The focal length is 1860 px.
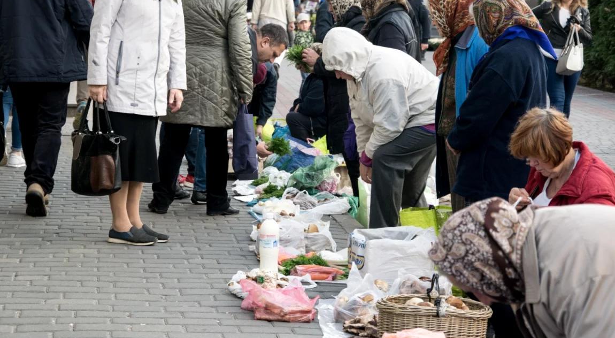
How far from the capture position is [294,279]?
1123cm

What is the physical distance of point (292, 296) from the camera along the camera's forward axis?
34.5 ft

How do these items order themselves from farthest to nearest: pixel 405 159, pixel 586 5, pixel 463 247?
1. pixel 586 5
2. pixel 405 159
3. pixel 463 247

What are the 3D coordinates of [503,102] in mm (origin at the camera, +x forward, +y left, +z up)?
(9940, -1047, 356)

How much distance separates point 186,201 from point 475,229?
38.6 feet

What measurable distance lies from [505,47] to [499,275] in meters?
5.21

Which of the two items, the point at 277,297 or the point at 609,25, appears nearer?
the point at 277,297

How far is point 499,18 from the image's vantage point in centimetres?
1007

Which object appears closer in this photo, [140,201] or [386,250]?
[386,250]

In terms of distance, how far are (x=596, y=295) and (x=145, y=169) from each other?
806 centimetres

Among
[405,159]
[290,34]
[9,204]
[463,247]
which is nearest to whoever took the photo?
[463,247]

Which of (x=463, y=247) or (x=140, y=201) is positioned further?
(x=140, y=201)

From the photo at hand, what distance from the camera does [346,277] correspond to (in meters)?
12.0

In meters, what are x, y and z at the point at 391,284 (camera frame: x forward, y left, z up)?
(11.00, -0.49, -0.68)

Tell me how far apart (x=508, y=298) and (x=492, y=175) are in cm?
528

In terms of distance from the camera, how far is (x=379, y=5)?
14736 millimetres

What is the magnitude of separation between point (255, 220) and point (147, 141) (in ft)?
9.15

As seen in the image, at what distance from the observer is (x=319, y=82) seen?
1948cm

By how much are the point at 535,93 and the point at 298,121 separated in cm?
969

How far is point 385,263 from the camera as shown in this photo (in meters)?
11.1

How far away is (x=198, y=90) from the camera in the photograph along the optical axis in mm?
14452

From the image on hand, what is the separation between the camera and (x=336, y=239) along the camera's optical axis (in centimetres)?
1413

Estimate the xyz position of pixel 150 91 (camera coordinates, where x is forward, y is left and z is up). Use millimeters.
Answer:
(12404, 1047, 515)
